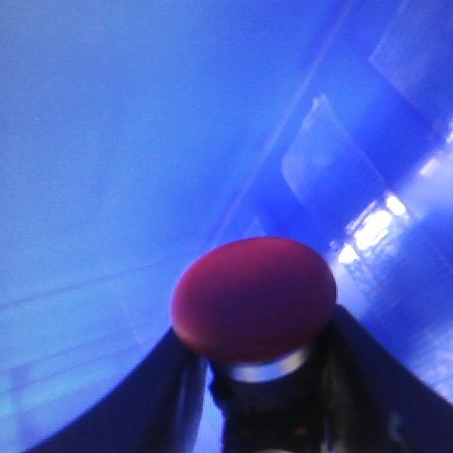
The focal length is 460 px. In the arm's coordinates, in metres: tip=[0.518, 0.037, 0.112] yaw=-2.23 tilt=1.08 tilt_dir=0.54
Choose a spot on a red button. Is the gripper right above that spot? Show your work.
Red button: pixel (255, 297)
Where the gripper would land: (389, 319)
Gap right in the picture: about 0.020 m (measured parallel to the ground, though from here the point appears left of the landing spot)
Gap up in the picture: about 0.017 m
Picture right, in the arm's axes = (cos(yaw), sin(yaw)) = (cos(-2.23), sin(-2.23)) = (-0.612, -0.790)
Picture up, in the arm's axes = (-sin(yaw), cos(yaw)) = (0.790, -0.612)
Move = gap right * picture right + gap up * picture up = 0.020 * (-0.612, -0.790) + 0.017 * (0.790, -0.612) = (0.001, -0.026) m
Target = tip + move = (0.518, 0.037) + (0.001, -0.026) = (0.519, 0.011) m
Length of the move = sqrt(0.001^2 + (-0.026)^2) = 0.026 m
Lined up (within 0.02 m)? 0.026 >= 0.02, so no
